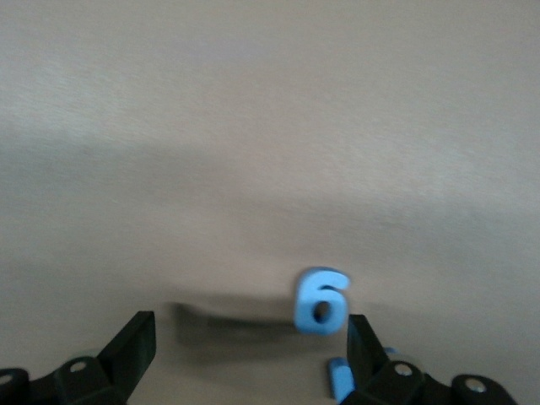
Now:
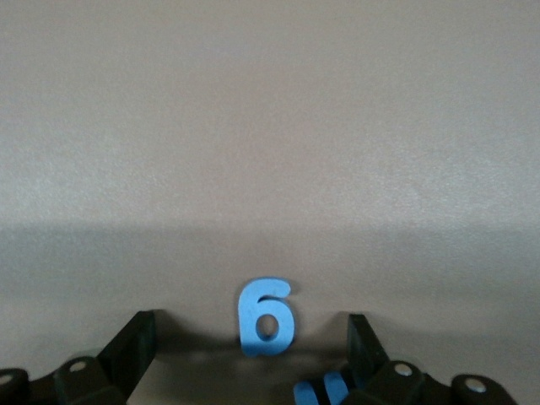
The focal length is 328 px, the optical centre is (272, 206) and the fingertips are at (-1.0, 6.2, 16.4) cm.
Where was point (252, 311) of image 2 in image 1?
[310, 297]
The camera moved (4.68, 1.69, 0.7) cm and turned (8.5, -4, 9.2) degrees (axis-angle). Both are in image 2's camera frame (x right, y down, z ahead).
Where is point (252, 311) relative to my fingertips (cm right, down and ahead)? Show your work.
In image 1: (310, 297)
Lens distortion: small
Without the rotation = (310, 297) rotated by (-8.5, 4, -9.2) degrees = (355, 344)
Shift in x = 355 - 252 = 103 px
Pixels from centre = 355 - 272 = 83 px
Depth = (focal length · move right - pixels from centre · move ahead) / shift = (328 · 4.68 - 83 · 0.7) / 103 = (1535.04 - 58.1) / 103 = 1476.94 / 103 = 14.3 cm
Right of the camera = (x - centre x) · depth / focal length = (252 - 272) · 14.3 / 328 = -0.9 cm
Down from the camera = (y - centre y) · depth / focal length = (311 - 206) · 14.3 / 328 = 4.6 cm
From the fingertips = (right, down, depth) - fingertips = (-0.9, 4.6, 14.3) - (-1.0, 6.2, 16.4) = (0.1, -1.6, -2.1) cm
Between the fingers? maybe
